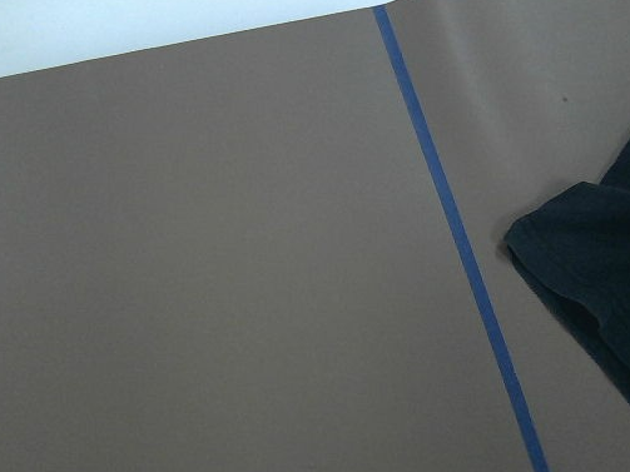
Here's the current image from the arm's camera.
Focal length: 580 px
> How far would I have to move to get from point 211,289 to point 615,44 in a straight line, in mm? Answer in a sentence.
The real-world distance between point 211,289 and point 615,44 is approximately 383 mm.
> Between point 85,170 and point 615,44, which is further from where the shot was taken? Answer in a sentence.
Comparing point 85,170 and point 615,44, the more distant object is point 615,44.
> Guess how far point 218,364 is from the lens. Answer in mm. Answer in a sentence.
From the lens, point 218,364 is about 386 mm away.
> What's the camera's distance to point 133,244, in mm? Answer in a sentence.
Point 133,244 appears at a camera distance of 404 mm.
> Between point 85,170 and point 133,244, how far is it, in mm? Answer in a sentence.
The distance separating point 133,244 and point 85,170 is roughly 67 mm.
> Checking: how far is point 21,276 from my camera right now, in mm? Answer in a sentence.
Seen from the camera, point 21,276 lies at a depth of 393 mm.
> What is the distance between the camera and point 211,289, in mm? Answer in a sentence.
The z-distance from the camera to point 211,289 is 400 mm.
